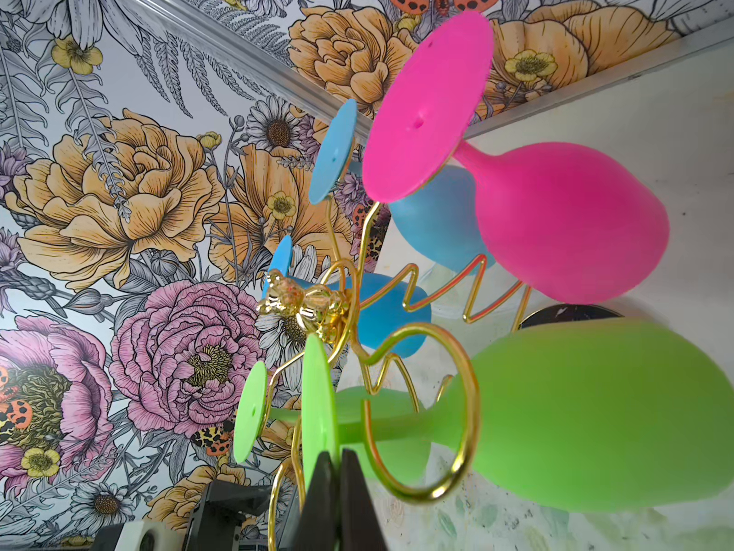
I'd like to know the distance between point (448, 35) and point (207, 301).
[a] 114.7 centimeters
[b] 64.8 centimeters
[b]
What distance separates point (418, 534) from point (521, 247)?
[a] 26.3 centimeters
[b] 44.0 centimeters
[b]
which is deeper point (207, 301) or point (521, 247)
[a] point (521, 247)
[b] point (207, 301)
[b]
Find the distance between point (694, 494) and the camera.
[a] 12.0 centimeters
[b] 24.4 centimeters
[a]
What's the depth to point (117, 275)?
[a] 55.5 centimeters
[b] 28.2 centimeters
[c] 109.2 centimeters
[a]
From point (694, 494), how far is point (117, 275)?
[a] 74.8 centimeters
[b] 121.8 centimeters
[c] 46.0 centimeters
[a]
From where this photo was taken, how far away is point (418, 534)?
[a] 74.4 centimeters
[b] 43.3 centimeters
[b]
